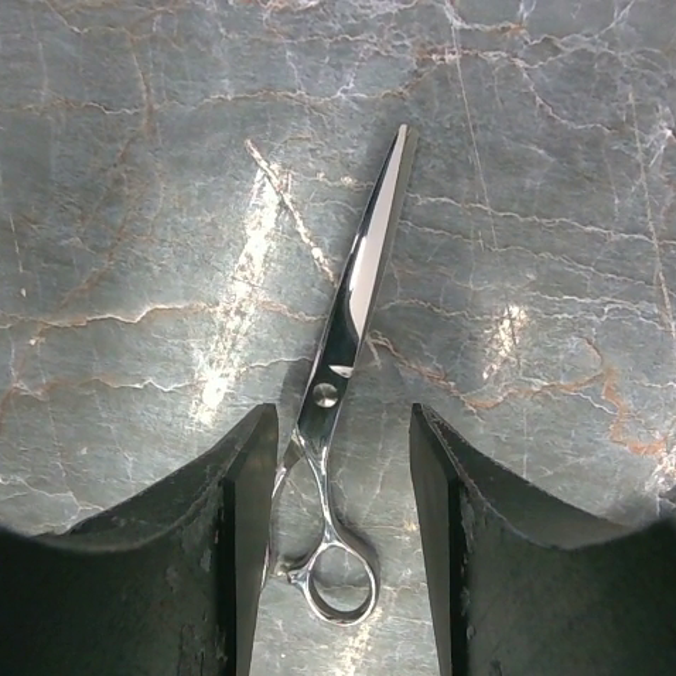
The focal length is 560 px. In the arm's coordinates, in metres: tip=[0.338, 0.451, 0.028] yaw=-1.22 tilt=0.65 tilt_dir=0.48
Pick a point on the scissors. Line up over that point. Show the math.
Scissors: pixel (358, 289)
Spot straight below the gripper: (347, 405)
Error right in the image ≈ 0.003 m
Error up in the image ≈ 0.033 m
Image right, in the arm's axes = (cos(yaw), sin(yaw)) = (cos(-1.22), sin(-1.22)) = (0.344, -0.939)
Image up, in the arm's axes = (-sin(yaw), cos(yaw)) = (0.939, 0.344)
Move = error right × image right + error up × image up = 0.003 × (0.344, -0.939) + 0.033 × (0.939, 0.344) = (0.032, 0.009) m
Target = tip + move = (0.338, 0.451) + (0.032, 0.009) = (0.370, 0.460) m
Distance to move = √(0.032² + 0.009²) = 0.033 m
Lined up already (within 0.02 m)? 0.033 ≥ 0.02, so no
